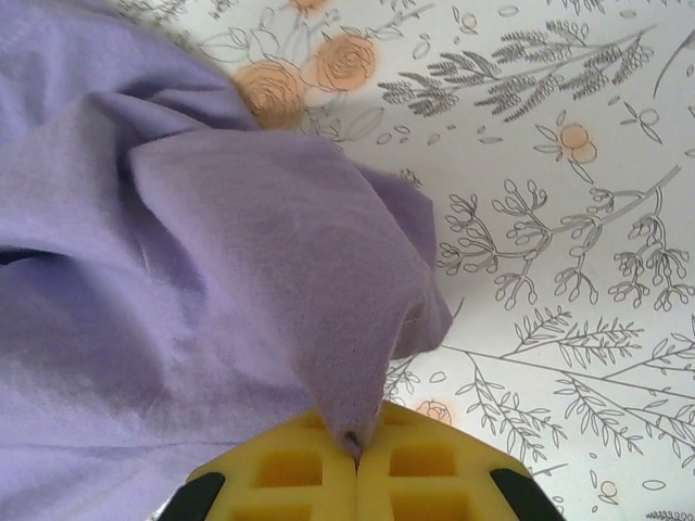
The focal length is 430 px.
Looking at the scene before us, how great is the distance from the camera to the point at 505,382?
0.571 feet

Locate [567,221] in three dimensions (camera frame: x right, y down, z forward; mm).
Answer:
(89, -16, 173)

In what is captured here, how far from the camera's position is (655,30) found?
0.17 metres

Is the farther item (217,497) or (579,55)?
(579,55)

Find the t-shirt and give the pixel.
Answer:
(272, 271)

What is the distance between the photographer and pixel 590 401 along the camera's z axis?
16.9 cm

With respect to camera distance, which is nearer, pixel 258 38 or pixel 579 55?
pixel 579 55

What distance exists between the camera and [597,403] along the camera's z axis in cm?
16.8

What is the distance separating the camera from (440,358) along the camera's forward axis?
0.18 meters

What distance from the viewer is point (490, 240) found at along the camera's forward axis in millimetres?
177

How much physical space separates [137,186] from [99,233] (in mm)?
20

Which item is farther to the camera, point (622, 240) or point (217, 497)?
point (622, 240)

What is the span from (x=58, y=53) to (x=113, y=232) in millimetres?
122

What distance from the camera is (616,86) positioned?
0.17 m

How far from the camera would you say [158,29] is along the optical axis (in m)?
0.21

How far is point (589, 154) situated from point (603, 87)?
1.12 inches

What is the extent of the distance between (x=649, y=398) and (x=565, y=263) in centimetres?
6.2

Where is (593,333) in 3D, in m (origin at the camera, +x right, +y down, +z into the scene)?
(0.098, 0.030, 0.170)
